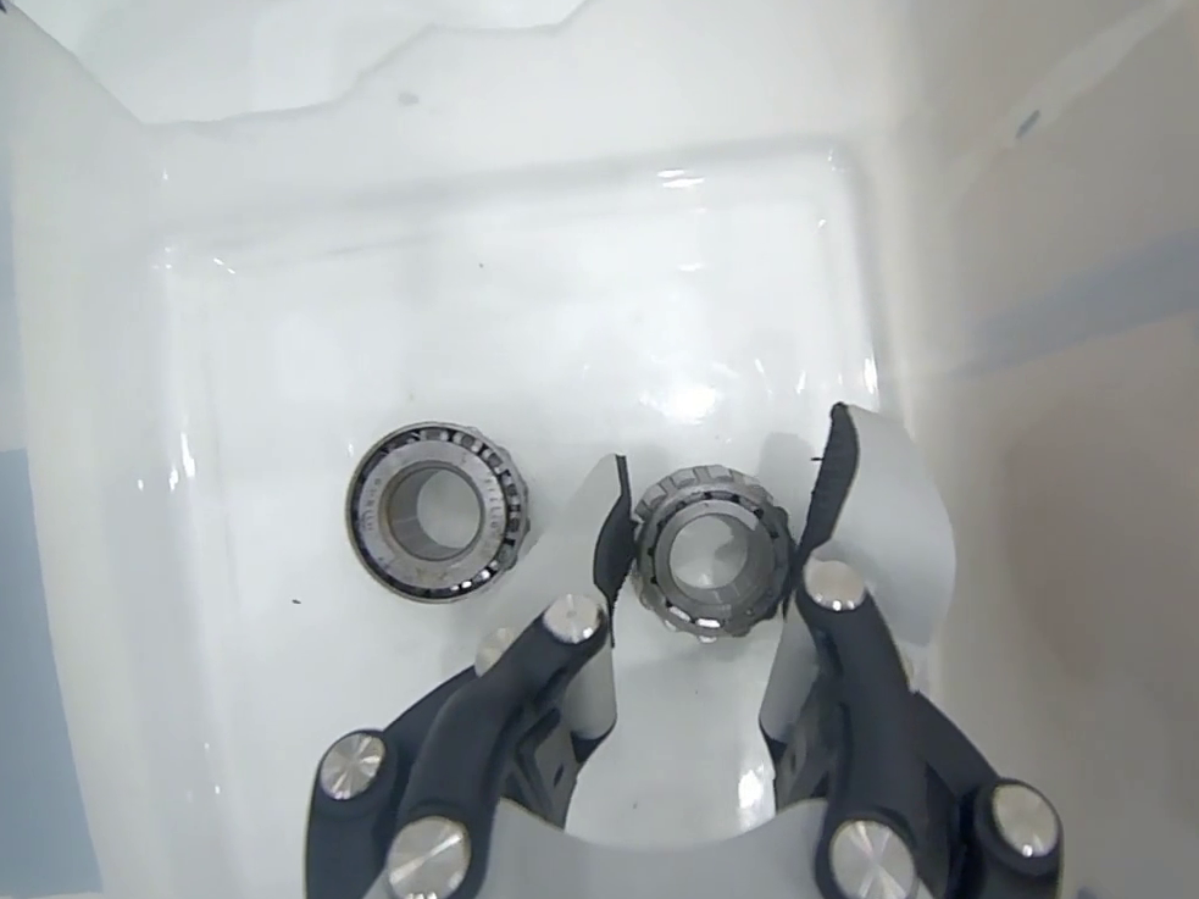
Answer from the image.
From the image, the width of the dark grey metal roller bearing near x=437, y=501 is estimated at 3.6 cm.
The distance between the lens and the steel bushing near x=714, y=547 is 12.8 cm.
